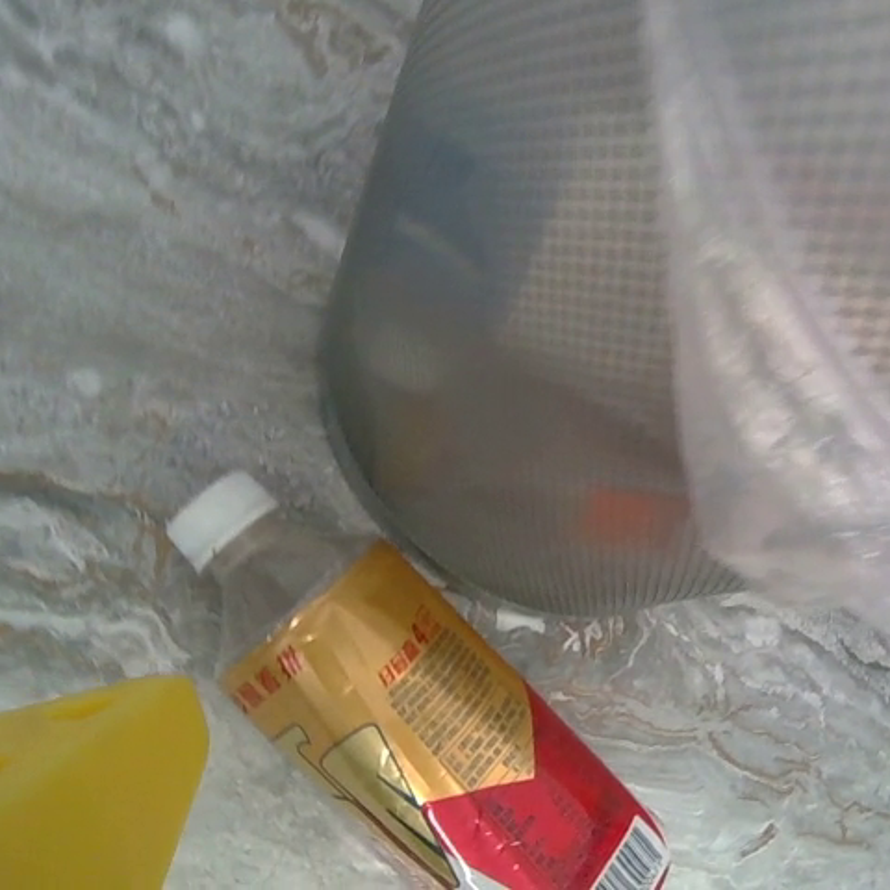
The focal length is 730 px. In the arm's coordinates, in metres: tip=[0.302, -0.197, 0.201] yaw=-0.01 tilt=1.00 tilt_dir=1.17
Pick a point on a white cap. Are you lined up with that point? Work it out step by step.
White cap: pixel (234, 501)
Spot straight below the gripper: (320, 756)
Offset right in the picture: about -0.034 m
Offset up in the picture: about 0.069 m
Picture right, in the arm's axes = (cos(yaw), sin(yaw)) = (cos(-0.01), sin(-0.01)) = (1.000, -0.010)
Picture up, in the arm's axes = (-sin(yaw), cos(yaw)) = (0.010, 1.000)
Move = offset right * picture right + offset up * picture up = -0.034 * (1.000, -0.010) + 0.069 * (0.010, 1.000) = (-0.033, 0.069) m
Goal = tip + move = (0.302, -0.197) + (-0.033, 0.069) = (0.269, -0.128) m
Distance to move = sqrt((-0.033)^2 + 0.069^2) = 0.076 m
Lined up (within 0.02 m)? 0.076 >= 0.02, so no
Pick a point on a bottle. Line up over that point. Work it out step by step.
Bottle: pixel (349, 659)
Spot straight below the gripper: (320, 756)
Offset right in the picture: about 0.002 m
Offset up in the picture: about 0.025 m
Picture right, in the arm's axes = (cos(yaw), sin(yaw)) = (cos(-0.01), sin(-0.01)) = (1.000, -0.010)
Picture up, in the arm's axes = (-sin(yaw), cos(yaw)) = (0.010, 1.000)
Move = offset right * picture right + offset up * picture up = 0.002 * (1.000, -0.010) + 0.025 * (0.010, 1.000) = (0.002, 0.025) m
Goal = tip + move = (0.302, -0.197) + (0.002, 0.025) = (0.304, -0.172) m
Distance to move = sqrt(0.002^2 + 0.025^2) = 0.025 m
Already lined up (within 0.02 m)? 0.025 >= 0.02, so no
